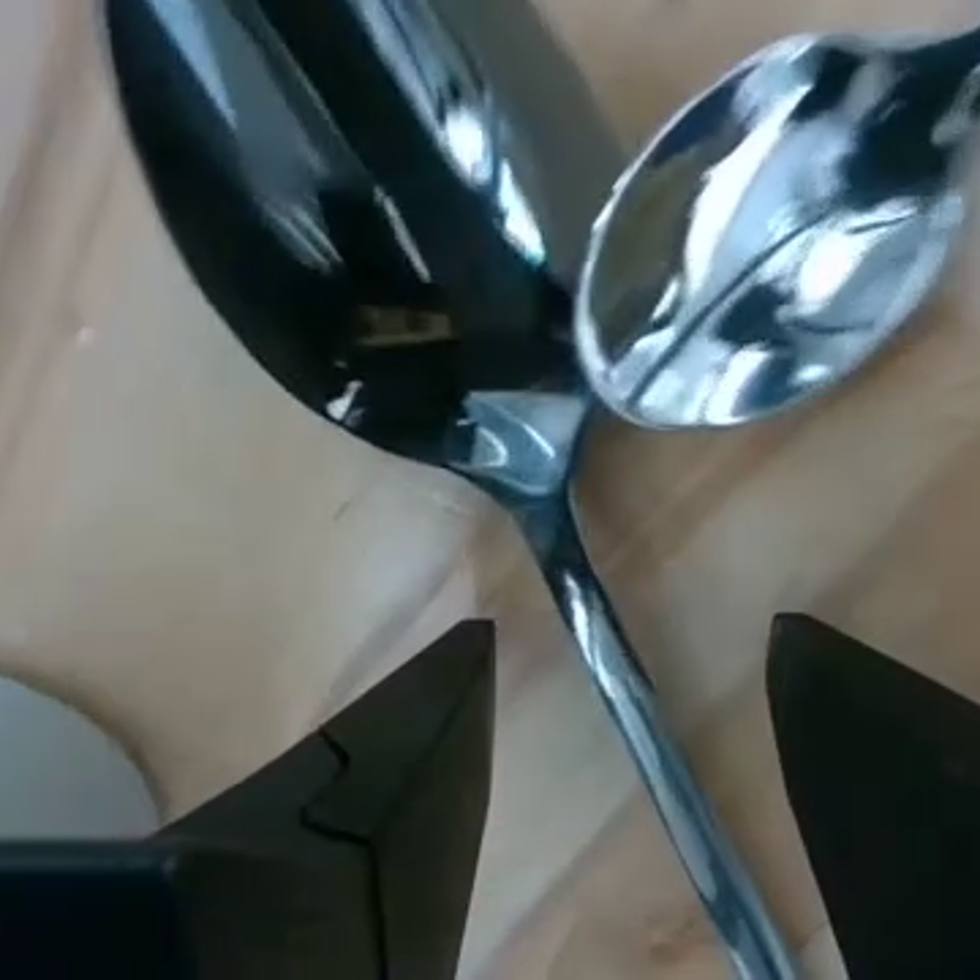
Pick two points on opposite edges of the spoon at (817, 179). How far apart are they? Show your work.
Physical span ~ 2.7 cm
Opposite edges: (692, 103), (943, 257)
Span in the image = sqrt((943 - 692)**2 + (257 - 103)**2) = 294 px
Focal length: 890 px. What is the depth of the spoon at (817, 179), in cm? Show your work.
Distance = focal length * physical span / span in the image = 890 * 2.7 / 294 = 8.2 cm
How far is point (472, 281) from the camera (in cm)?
7.9
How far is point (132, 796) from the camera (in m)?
0.121
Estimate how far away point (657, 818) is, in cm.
12.5
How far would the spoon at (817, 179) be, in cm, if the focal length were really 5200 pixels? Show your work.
Distance = focal length * physical span / span in the image = 5200 * 2.7 / 294 = 47.8 cm
